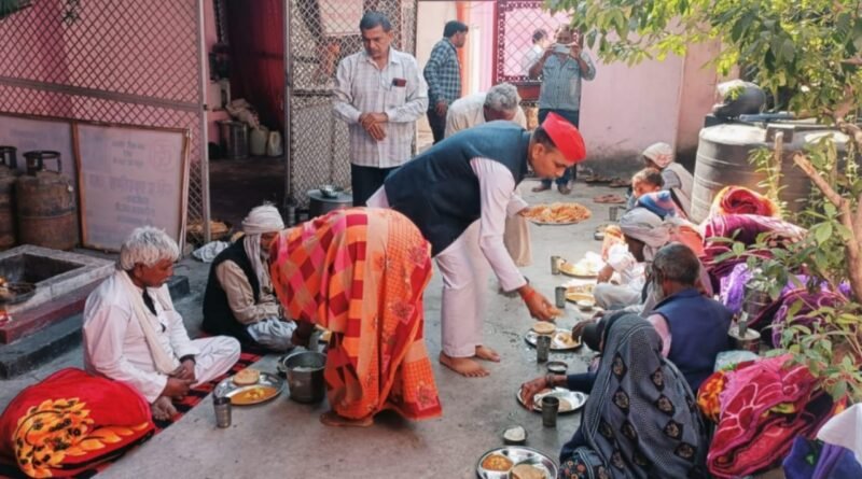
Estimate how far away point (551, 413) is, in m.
3.863
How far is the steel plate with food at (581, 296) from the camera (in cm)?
573.8
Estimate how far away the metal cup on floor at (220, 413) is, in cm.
384.2
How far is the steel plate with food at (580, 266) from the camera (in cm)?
644.1
